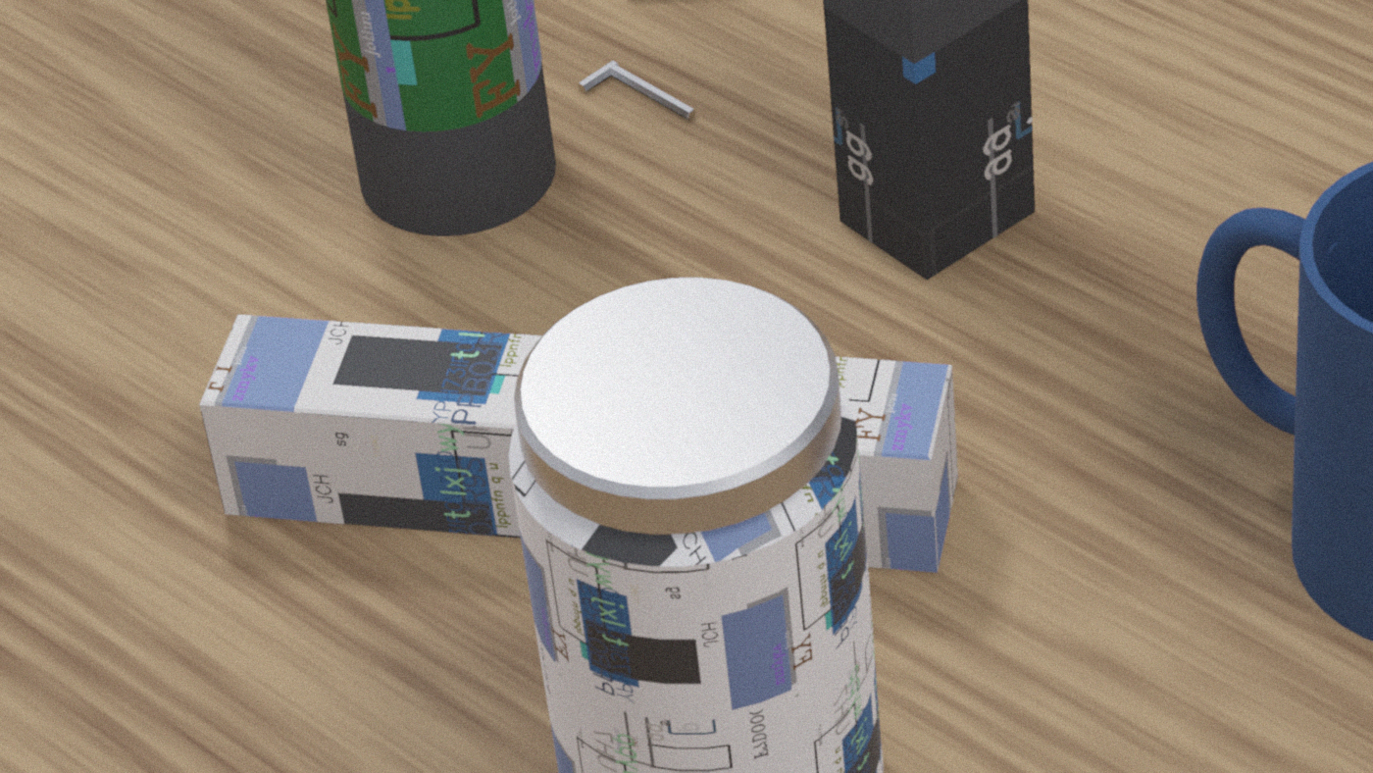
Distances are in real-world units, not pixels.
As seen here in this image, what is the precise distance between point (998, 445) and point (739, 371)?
0.20 m

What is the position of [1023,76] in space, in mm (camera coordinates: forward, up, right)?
(1089, 88, 96)

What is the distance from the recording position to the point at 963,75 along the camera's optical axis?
1070 millimetres

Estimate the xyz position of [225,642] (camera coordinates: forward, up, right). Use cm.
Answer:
(102.3, -6.8, -12.3)

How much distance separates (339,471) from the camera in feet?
3.40

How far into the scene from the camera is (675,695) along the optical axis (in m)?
0.89

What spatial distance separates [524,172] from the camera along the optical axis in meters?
1.14

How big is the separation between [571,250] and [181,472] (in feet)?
0.45

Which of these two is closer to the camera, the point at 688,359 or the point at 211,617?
the point at 688,359

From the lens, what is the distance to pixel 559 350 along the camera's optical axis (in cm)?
88.4

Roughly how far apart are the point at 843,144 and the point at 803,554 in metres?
0.26

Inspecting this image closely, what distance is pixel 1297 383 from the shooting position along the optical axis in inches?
38.13

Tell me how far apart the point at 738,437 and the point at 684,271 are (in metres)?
0.27

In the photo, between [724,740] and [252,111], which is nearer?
[724,740]

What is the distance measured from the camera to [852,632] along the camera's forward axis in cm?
90.3

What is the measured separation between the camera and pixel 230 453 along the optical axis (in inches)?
41.01

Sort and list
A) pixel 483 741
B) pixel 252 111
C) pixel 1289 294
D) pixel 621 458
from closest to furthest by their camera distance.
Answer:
pixel 621 458 → pixel 483 741 → pixel 1289 294 → pixel 252 111
